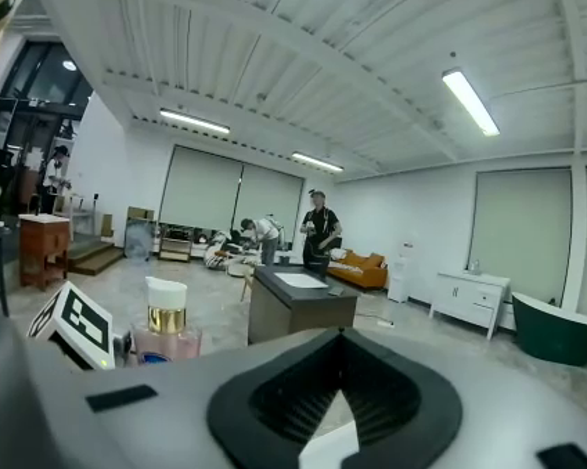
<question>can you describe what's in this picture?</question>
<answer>it's a wide, fisheye-style view of a bright white room with a few people, a dark-topped desk, an orange sofa, a white cabinet and a green tub, with part of a gripper up close at the bottom.</answer>
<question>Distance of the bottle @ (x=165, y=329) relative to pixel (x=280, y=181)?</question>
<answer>5.31 m</answer>
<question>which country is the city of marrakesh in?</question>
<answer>marrakesh is in morocco.</answer>
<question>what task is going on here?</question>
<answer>it's not clear, but one person is bending over a pile of stuff that looks like bedding at the back of the room.</answer>
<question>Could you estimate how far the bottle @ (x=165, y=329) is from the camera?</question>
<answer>0.18 m</answer>
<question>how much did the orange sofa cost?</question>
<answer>can't tell from a photo</answer>
